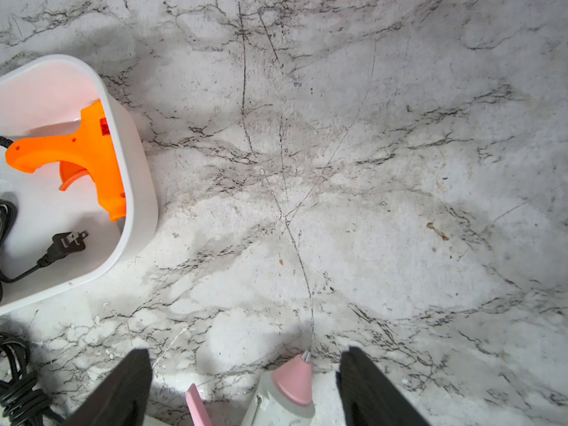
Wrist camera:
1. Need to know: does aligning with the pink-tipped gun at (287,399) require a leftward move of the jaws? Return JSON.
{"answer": false}
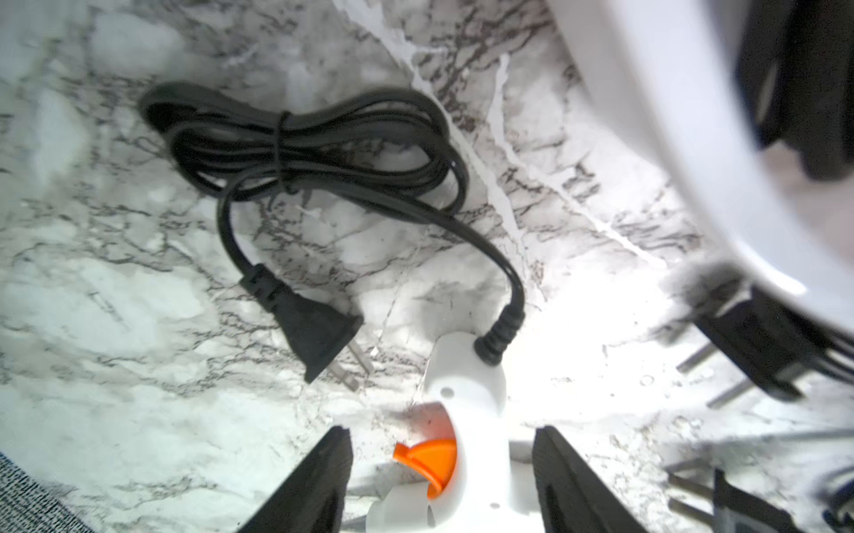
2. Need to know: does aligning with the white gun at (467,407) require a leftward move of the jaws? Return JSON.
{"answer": false}
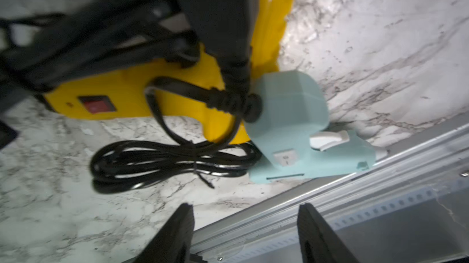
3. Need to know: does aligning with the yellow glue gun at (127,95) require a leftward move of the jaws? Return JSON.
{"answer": true}
